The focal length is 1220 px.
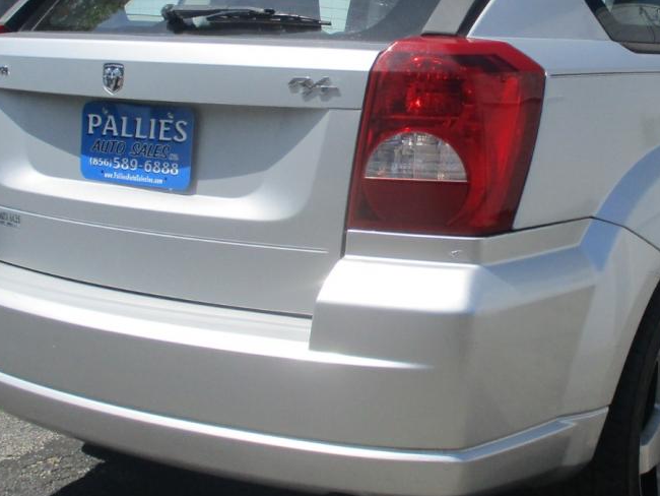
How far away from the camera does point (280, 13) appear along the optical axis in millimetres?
2735

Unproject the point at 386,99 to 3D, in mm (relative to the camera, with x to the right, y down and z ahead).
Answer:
(112, -294, 2414)

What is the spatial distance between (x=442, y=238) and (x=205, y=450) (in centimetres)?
67

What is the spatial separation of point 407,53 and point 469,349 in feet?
1.96

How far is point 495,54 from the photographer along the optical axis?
7.94 ft

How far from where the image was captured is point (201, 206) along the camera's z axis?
8.73 ft

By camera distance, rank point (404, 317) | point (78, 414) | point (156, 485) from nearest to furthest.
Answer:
1. point (404, 317)
2. point (78, 414)
3. point (156, 485)

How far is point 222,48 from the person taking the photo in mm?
2616

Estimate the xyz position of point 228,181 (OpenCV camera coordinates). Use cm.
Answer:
(-21, -14, 263)

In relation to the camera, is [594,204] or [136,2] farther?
[136,2]

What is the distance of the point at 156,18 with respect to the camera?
2971 millimetres

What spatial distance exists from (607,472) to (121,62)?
1424mm

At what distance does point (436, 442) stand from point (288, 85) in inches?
30.4

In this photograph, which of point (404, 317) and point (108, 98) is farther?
point (108, 98)

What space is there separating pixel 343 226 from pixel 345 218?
0.06 feet

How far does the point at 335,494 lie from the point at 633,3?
4.54 ft

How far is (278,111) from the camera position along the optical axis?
8.34ft

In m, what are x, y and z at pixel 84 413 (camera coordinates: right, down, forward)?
(-0.53, 0.36, 2.77)

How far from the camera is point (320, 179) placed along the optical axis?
2.48m

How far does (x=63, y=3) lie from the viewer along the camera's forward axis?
3.31m

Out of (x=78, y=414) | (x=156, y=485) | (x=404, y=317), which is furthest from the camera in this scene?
(x=156, y=485)

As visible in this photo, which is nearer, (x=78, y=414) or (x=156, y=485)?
(x=78, y=414)

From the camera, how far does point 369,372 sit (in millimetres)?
2379
